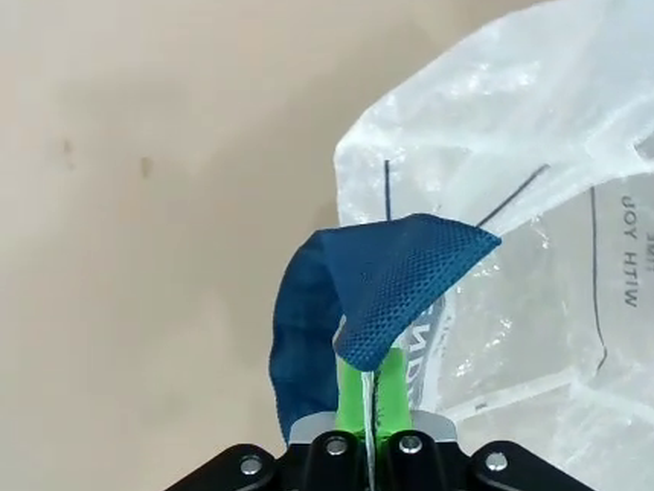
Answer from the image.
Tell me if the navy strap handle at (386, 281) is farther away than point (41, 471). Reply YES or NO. NO.
